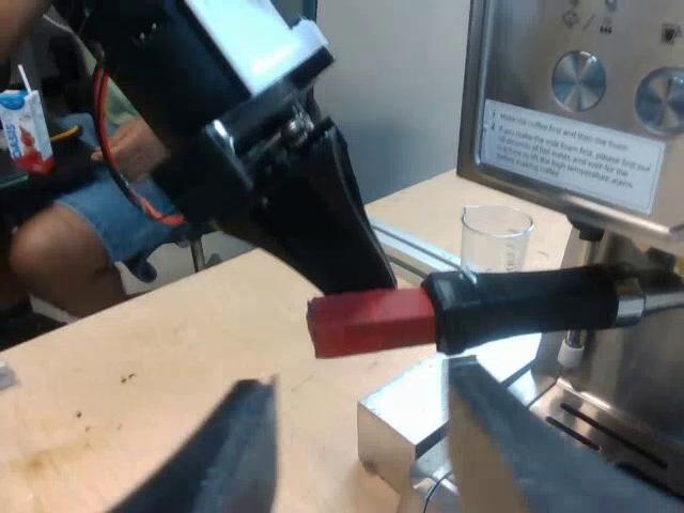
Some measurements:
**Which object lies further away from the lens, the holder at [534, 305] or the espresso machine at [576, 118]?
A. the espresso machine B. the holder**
B.

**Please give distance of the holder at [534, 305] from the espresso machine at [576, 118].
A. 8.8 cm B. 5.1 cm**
A.

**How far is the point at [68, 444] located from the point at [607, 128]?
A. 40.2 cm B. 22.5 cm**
A.

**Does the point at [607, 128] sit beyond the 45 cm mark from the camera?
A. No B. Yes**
A.

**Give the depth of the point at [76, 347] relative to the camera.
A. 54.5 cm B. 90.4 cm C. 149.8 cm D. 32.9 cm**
A.

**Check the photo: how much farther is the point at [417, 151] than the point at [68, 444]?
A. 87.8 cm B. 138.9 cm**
A.

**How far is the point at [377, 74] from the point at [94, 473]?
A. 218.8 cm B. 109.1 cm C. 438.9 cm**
B.

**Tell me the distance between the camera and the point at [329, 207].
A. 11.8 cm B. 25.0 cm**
B.

